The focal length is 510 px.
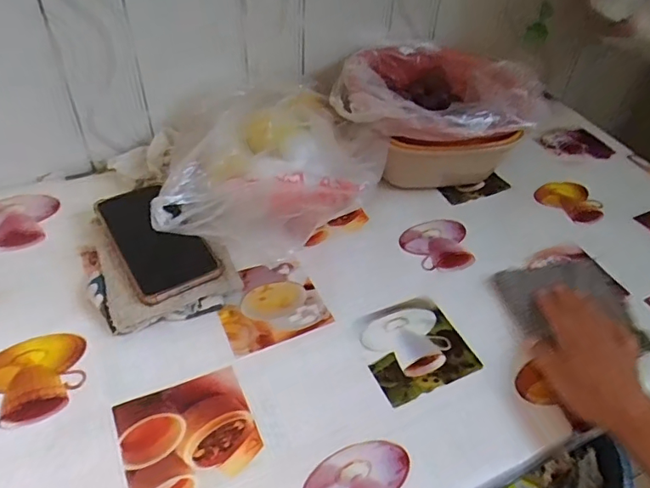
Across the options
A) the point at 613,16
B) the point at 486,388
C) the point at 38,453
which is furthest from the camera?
the point at 613,16

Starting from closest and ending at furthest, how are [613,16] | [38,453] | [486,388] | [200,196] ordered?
[38,453], [486,388], [200,196], [613,16]

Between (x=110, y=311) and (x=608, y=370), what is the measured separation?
1.441ft

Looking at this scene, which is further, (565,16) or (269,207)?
(565,16)

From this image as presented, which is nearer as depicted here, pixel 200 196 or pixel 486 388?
pixel 486 388

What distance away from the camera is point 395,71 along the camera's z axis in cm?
70.3

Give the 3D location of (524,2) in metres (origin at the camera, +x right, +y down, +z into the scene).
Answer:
(0.296, -0.356, 0.740)

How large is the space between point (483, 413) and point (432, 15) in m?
0.540

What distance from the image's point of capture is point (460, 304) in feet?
1.715

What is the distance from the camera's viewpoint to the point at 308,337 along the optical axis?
48.4cm

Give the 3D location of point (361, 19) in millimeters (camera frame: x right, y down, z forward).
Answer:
(49, -295, 671)

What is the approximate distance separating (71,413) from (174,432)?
85 mm

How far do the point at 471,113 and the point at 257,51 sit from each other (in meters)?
0.273

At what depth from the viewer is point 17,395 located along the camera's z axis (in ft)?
1.425

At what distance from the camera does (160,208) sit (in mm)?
491

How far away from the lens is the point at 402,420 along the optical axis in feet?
1.390

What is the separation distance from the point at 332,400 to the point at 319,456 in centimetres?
4.9

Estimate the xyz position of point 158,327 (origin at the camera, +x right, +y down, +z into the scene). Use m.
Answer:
(-0.153, 0.077, 0.484)

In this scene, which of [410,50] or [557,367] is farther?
[410,50]

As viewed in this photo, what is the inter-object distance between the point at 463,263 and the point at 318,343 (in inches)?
7.69

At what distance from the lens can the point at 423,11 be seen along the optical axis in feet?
2.286

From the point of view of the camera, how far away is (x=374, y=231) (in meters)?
0.603

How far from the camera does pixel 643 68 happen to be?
70.3 centimetres
